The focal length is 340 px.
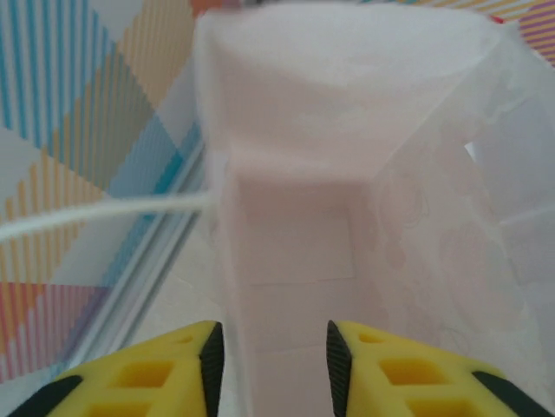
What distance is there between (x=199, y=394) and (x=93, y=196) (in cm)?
25.4

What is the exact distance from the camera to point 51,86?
0.640ft

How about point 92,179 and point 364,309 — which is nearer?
point 92,179

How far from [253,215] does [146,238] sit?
0.134 meters

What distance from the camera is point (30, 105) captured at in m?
0.188

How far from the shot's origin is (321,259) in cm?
35.7

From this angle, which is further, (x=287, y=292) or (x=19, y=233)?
(x=287, y=292)

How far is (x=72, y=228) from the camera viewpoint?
272 mm

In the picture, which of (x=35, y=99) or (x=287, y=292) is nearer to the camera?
(x=35, y=99)

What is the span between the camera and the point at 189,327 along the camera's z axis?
0.084m

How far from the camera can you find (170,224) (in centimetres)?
39.0

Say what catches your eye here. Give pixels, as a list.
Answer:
- empty white bag (347, 114)

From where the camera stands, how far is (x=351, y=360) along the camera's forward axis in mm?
70

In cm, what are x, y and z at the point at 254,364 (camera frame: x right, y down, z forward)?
(-1.8, 15.1, 33.1)

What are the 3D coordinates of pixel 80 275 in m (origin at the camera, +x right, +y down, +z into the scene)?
(-0.180, 0.062, 0.316)

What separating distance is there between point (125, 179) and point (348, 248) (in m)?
0.233

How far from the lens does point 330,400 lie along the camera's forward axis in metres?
0.324

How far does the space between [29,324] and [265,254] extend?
0.699ft
